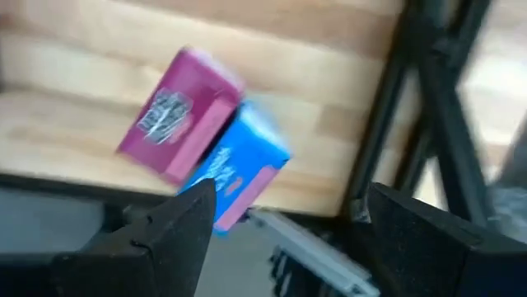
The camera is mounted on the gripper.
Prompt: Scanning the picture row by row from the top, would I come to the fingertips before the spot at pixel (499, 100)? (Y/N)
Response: N.

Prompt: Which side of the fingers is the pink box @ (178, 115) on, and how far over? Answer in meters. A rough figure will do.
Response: Around 0.06m left.

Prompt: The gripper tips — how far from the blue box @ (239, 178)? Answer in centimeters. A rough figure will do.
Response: 6cm, roughly.

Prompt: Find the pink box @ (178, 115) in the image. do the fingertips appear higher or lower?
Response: The fingertips are lower in the image.

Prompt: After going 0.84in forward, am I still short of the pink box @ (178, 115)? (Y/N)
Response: Y

